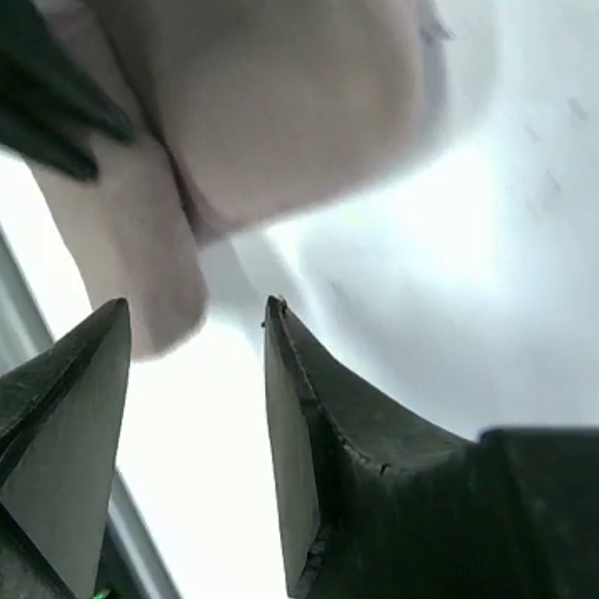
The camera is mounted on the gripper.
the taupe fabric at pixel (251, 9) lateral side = right
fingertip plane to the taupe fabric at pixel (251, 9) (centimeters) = 5
